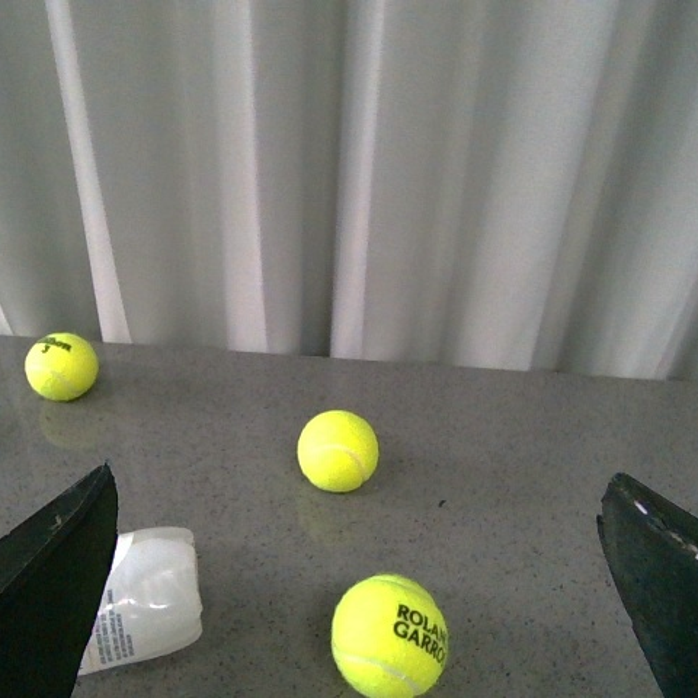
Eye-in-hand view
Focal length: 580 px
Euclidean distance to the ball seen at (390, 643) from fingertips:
10.0 inches.
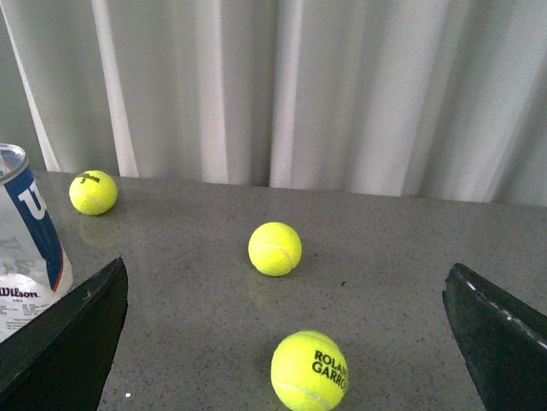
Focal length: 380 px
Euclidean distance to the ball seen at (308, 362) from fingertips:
10.0 inches.
